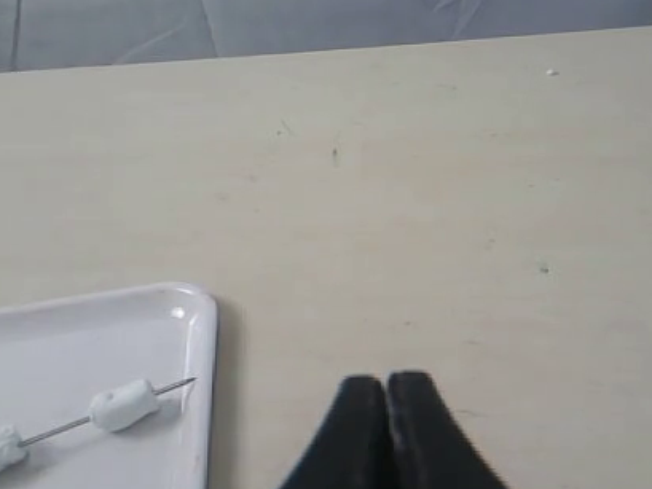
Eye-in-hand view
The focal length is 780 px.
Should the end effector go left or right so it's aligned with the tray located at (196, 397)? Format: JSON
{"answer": "left"}
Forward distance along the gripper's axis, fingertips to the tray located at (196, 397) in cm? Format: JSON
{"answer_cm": 21.5}
